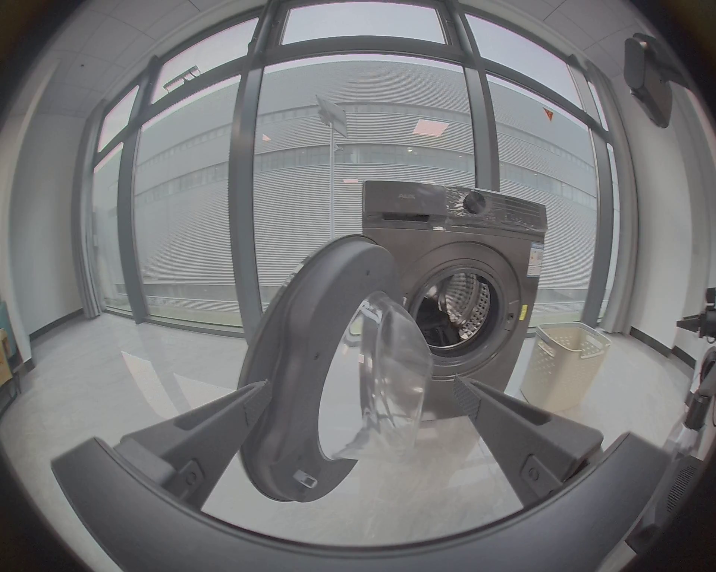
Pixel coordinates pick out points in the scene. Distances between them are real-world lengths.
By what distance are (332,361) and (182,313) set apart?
6.084 ft

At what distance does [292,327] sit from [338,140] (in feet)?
3.932

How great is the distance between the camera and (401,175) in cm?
101.3

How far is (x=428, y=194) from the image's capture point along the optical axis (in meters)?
0.437

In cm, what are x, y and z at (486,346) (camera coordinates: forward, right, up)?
(54.9, 42.7, -20.5)

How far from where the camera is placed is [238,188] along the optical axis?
3.045 ft

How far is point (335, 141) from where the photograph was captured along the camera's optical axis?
3.180ft

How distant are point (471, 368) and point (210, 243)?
1.636m

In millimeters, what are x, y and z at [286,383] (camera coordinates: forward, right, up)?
(149, -60, -84)

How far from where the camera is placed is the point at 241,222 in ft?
3.287

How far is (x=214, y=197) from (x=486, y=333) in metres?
1.661

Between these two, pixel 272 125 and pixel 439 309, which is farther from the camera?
pixel 272 125

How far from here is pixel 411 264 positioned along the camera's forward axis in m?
0.488

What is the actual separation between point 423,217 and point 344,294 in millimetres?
349

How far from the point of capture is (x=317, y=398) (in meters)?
0.176

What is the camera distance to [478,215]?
1.427 ft

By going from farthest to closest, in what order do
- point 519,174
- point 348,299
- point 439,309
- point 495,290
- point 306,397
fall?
1. point 519,174
2. point 439,309
3. point 495,290
4. point 348,299
5. point 306,397

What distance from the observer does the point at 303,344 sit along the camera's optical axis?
15.7 cm

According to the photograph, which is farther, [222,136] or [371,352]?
[222,136]

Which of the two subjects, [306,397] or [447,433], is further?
[447,433]

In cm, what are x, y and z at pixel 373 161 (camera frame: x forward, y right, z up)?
(99.7, 9.6, 70.9)

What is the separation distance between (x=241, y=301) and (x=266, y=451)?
1.151 metres

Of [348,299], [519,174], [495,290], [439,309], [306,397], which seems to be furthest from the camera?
[519,174]
